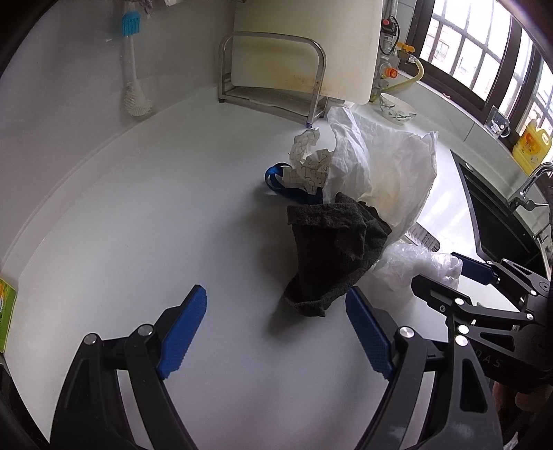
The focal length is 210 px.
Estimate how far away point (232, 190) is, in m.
0.244
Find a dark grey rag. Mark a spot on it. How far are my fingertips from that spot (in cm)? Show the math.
Where the fingertips would meet: at (276, 287), depth ~ 13.1 cm
Dark grey rag: at (340, 238), depth ~ 15.4 cm
Ahead = object depth - fingertip depth = 15.4 - 13.1 = 2.3 cm
Right of the fingertips ~ 4.8 cm
Down from the fingertips ~ -3.0 cm
Distance = sqrt(ahead**2 + right**2 + down**2) = sqrt(2.3**2 + 4.8**2 + (-3.0)**2) = 6.1 cm
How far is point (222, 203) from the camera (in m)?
0.232
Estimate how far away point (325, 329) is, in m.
0.166
